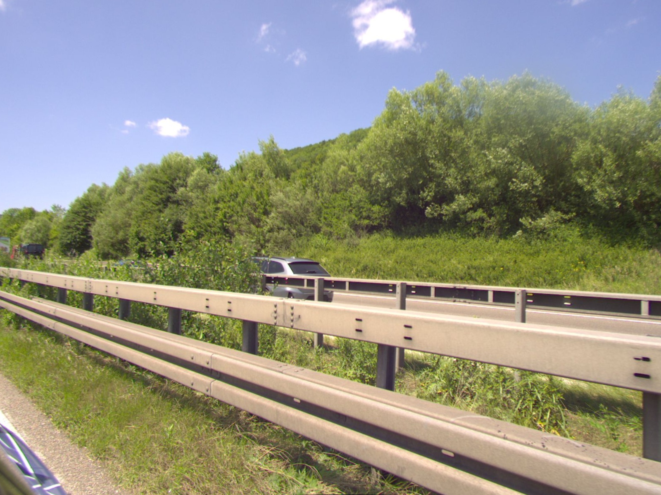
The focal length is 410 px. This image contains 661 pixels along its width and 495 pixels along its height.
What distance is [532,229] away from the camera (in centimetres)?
2456

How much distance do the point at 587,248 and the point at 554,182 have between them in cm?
542

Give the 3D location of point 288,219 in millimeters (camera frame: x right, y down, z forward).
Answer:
(-3713, -2447, 36746)

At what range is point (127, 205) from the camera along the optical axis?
63719 millimetres

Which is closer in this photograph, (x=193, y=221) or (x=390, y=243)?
(x=390, y=243)

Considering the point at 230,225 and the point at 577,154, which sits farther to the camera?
the point at 230,225

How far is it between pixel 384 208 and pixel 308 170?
1090 cm

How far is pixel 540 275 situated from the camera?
2027cm

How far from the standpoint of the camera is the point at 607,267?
19.6 metres

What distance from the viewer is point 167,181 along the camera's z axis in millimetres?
54270

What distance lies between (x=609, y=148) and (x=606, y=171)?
130 centimetres

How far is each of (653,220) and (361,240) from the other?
1865 centimetres

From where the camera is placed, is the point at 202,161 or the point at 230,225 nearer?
the point at 230,225

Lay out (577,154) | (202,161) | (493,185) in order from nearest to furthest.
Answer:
(577,154) < (493,185) < (202,161)

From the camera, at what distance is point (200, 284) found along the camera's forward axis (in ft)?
20.4

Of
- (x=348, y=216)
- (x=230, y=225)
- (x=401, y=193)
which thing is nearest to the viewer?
(x=401, y=193)

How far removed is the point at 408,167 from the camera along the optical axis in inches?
1075

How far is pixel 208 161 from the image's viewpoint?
181ft

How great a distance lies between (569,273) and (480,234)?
6.77 meters

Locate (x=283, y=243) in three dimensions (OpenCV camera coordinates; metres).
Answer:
(-4.18, -0.36, 36.96)

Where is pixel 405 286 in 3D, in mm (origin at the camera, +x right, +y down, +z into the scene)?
(854, 437, 4683)

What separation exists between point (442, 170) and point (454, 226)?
4.26 meters

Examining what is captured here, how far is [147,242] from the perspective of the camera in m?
55.1
